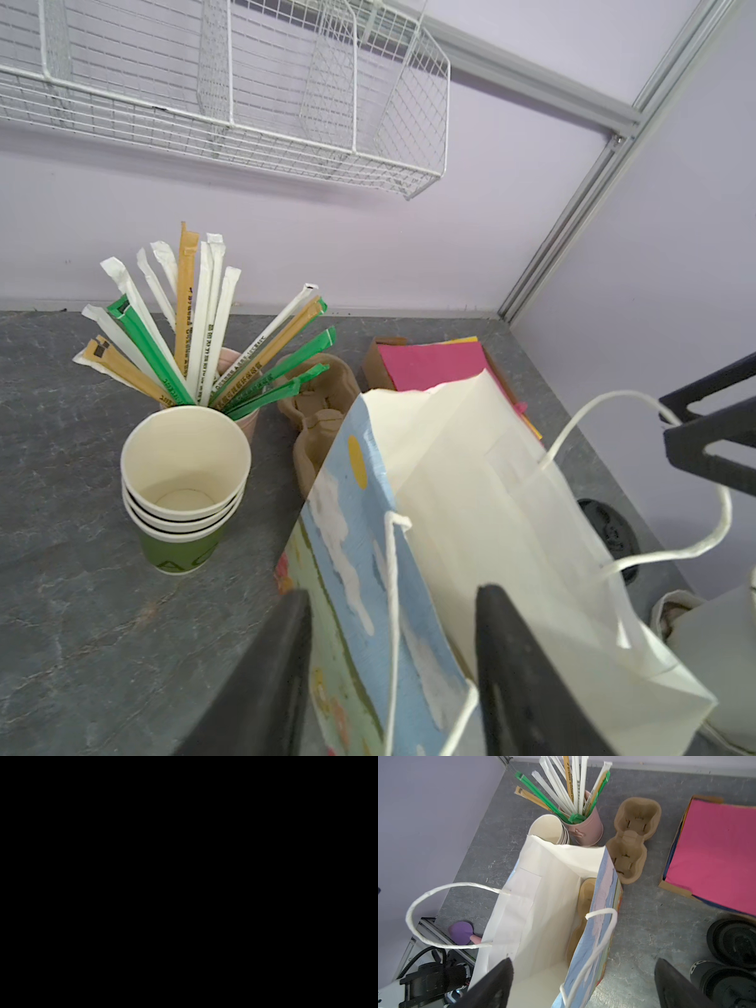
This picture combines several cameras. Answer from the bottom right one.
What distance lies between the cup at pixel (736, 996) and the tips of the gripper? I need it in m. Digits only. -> 0.270
